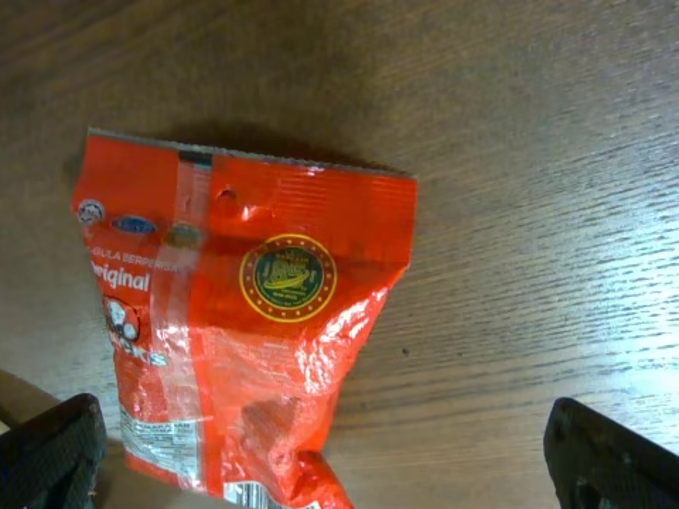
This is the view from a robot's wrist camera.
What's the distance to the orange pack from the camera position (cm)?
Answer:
around 14.1 cm
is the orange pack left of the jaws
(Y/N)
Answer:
Y
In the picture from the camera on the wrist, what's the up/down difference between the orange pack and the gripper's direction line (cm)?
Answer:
up by 1.4 cm
